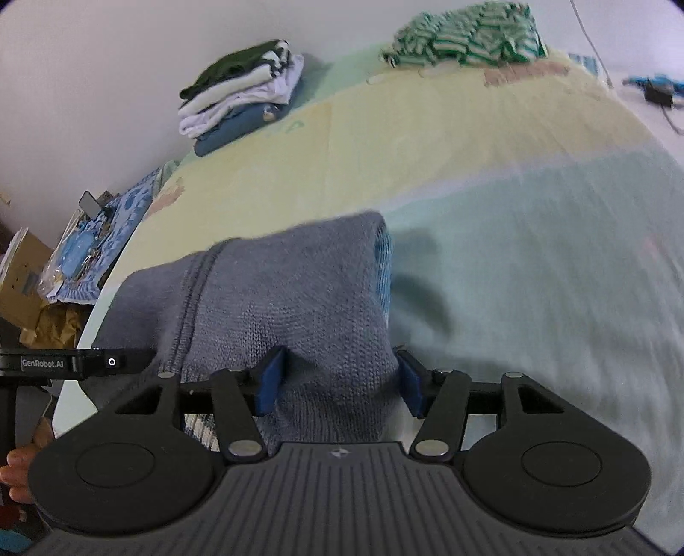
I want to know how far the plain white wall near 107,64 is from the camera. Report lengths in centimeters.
Its depth is about 56.0 centimeters.
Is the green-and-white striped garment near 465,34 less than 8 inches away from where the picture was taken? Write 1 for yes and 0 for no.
0
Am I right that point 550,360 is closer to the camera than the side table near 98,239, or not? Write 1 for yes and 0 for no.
1
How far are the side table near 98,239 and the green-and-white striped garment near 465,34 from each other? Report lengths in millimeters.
Roughly 982 millimeters.
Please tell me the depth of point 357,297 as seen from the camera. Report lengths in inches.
It's about 4.5 inches away.
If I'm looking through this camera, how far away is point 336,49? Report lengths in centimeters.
57.4 centimeters from the camera.
